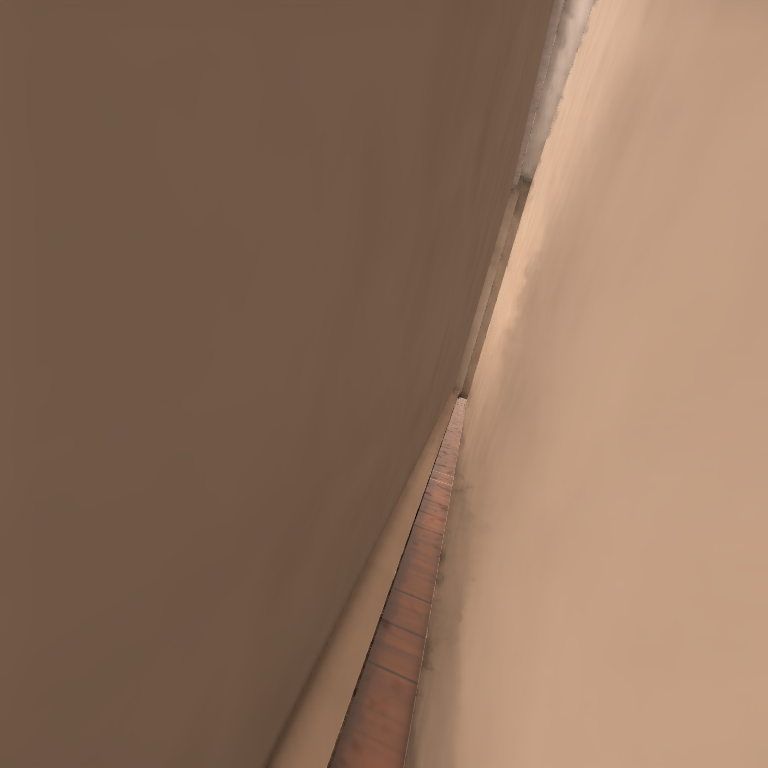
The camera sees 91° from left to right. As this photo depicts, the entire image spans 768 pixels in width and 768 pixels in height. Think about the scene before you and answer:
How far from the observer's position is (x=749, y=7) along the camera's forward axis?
0.650ft

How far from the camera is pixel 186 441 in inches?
6.85

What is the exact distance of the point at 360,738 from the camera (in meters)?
0.684

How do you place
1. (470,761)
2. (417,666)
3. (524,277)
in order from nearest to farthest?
(470,761)
(417,666)
(524,277)

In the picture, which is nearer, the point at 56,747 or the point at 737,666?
the point at 737,666

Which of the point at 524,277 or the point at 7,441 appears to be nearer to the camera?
the point at 7,441

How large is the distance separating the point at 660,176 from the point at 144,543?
0.374 m

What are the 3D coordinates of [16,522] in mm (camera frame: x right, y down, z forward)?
(-109, 41, 112)

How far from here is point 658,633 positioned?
12.9 cm

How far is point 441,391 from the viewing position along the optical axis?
2177 mm

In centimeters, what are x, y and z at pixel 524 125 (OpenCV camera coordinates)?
(105.5, -194.2, 282.2)

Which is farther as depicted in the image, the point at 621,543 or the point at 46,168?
the point at 621,543

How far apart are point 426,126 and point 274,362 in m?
0.330

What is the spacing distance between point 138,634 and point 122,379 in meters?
0.133

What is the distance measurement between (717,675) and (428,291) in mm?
667

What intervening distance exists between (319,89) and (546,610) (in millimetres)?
325

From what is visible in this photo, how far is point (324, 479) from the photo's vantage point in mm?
406

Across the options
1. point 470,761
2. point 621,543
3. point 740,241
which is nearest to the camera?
point 740,241

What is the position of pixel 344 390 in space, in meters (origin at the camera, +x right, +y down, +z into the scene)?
(-0.040, 0.007, 0.384)

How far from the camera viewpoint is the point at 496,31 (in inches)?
24.93

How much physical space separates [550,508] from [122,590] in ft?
0.873

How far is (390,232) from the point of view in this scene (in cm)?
38.3

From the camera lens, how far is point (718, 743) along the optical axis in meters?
0.096
